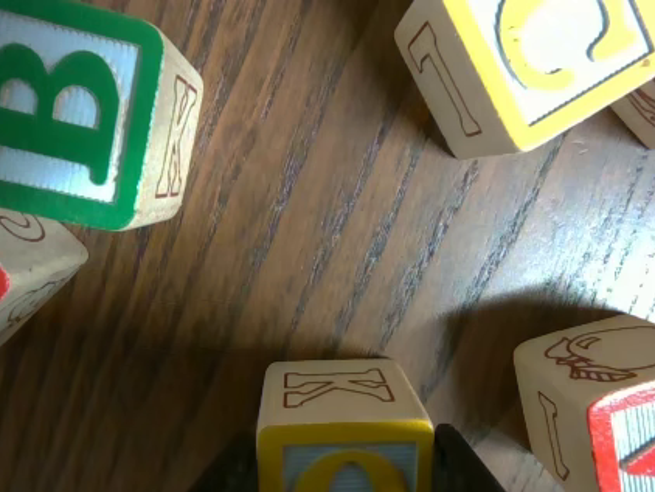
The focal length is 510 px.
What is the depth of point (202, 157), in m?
0.10
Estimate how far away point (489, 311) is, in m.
0.11
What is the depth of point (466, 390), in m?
0.12
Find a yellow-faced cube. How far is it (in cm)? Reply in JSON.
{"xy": [520, 62], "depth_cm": 7.3}
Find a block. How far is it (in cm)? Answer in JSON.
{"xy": [61, 146], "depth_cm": 7.1}
